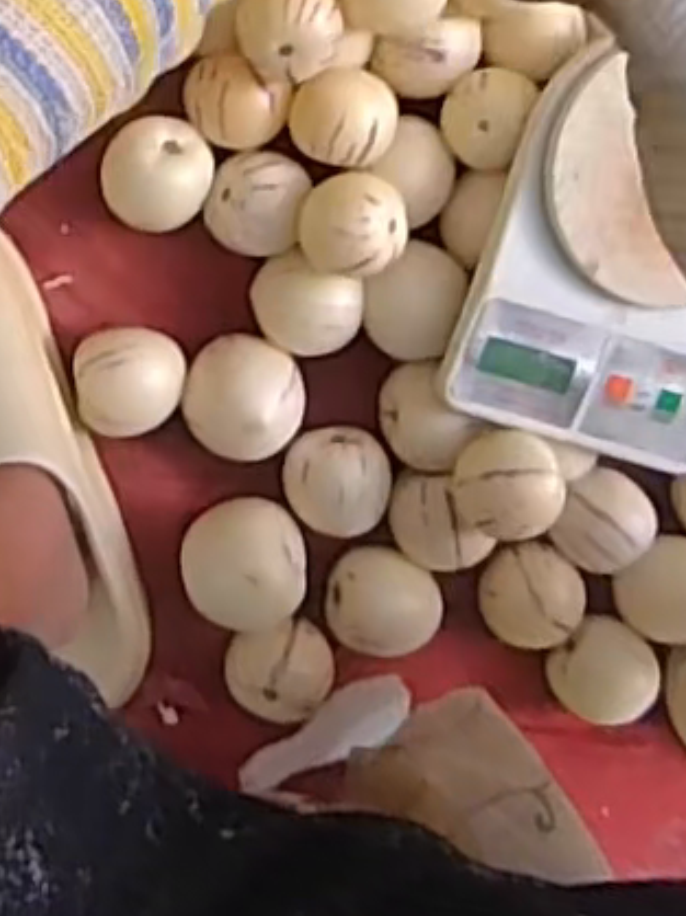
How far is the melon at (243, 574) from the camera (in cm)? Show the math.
Edge pixels: (243, 497), (243, 634)
Actual span ~ 7.4 cm
Apparent span = 634 - 497 = 137 px
Focal length ~ 1290 px
Depth = focal length * actual span / apparent span = 1290 * 7.4 / 137 = 69.7 cm
